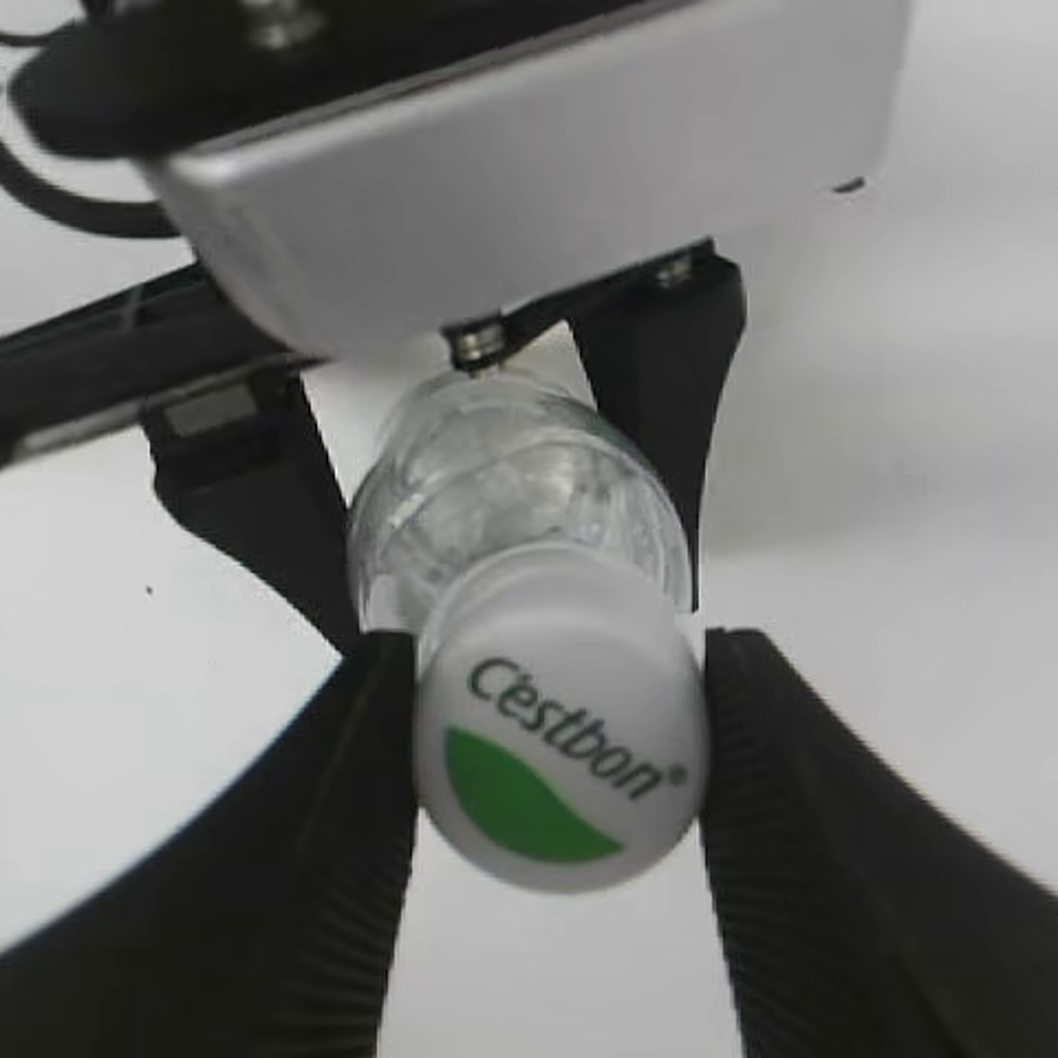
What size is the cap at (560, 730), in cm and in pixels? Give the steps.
Real size: about 3.6 cm
Endpoints: (560, 545), (560, 891)
Size in pixels = 891 - 545 = 346 px
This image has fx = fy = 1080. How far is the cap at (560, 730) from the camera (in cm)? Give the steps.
Distance from the camera = focal length * real size / size in pixels = 1080 * 3.6 / 346 = 11.2 cm
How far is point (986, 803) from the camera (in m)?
0.32
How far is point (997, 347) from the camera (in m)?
0.30
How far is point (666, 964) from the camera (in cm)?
31.4
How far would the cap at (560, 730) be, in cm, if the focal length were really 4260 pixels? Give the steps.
Distance from the camera = focal length * real size / size in pixels = 4260 * 3.6 / 346 = 44.3 cm
